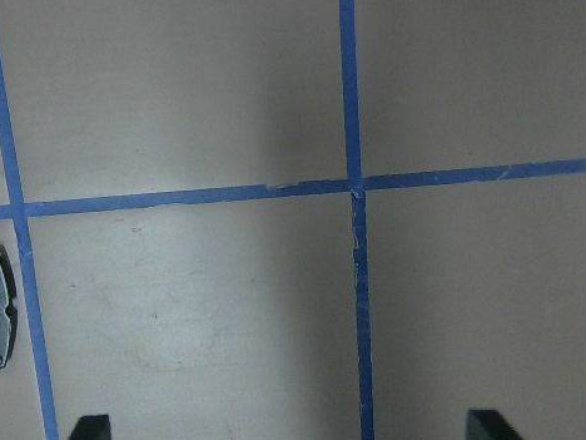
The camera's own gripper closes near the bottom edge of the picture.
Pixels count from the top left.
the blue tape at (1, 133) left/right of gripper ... Left.
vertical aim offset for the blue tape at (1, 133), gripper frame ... 0.09 meters up.
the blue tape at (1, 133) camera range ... 0.40 meters.
